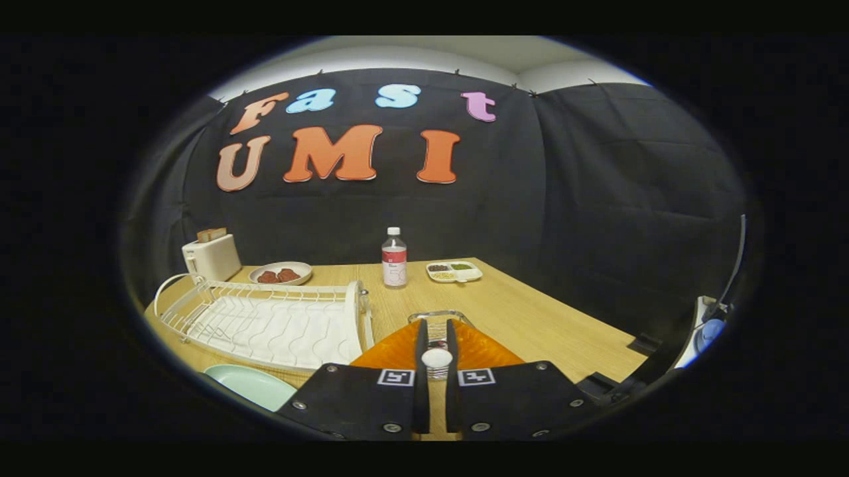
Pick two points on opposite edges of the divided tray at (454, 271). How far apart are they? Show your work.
True size: about 16.6 cm
Opposite edges: (427, 271), (481, 271)
Size in pixels = 481 - 427 = 54 px
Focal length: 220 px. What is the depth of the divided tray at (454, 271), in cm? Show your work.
Depth = focal length * true size / size in pixels = 220 * 16.6 / 54 = 67.6 cm
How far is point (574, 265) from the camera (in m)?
0.785
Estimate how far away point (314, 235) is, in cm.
70.9
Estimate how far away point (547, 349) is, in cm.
28.4
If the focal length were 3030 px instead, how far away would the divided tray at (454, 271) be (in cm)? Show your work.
Depth = focal length * true size / size in pixels = 3030 * 16.6 / 54 = 931.4 cm
